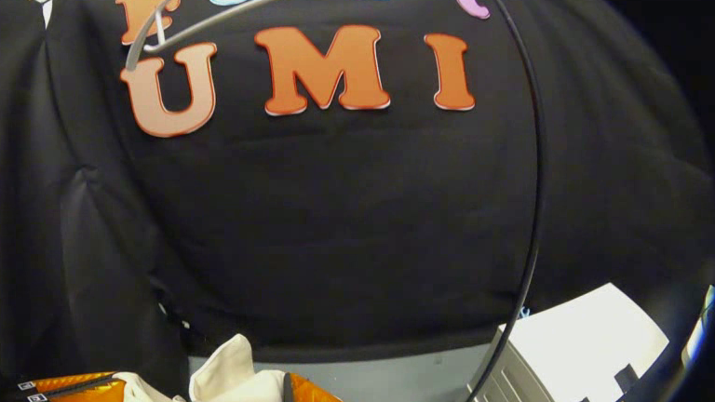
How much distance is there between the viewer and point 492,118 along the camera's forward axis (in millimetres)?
943

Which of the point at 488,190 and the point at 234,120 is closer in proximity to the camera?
the point at 234,120

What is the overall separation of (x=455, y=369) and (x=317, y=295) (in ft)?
2.46

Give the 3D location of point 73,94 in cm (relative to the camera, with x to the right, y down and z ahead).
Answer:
(-79.6, -42.5, 53.5)

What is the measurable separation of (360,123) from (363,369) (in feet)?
3.38

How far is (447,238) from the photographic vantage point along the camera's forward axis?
3.231 feet

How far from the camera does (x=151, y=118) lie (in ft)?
2.31

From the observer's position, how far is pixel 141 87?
67.3 cm

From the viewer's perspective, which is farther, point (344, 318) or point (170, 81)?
point (344, 318)

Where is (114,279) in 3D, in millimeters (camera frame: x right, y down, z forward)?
(-764, 273, 687)

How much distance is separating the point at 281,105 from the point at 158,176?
1.448ft

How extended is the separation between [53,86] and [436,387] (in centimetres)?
187.4

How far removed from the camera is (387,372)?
103.0 cm

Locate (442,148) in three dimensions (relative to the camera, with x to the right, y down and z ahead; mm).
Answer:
(278, -191, 916)

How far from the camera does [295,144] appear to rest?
2.684ft

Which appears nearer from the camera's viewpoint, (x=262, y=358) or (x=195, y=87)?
(x=195, y=87)

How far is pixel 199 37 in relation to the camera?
0.69 metres

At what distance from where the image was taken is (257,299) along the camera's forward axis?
35.77 inches

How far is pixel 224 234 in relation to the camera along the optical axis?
2.729 feet

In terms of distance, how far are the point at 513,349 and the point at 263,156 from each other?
2.835 ft

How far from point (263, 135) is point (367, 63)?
0.40 metres
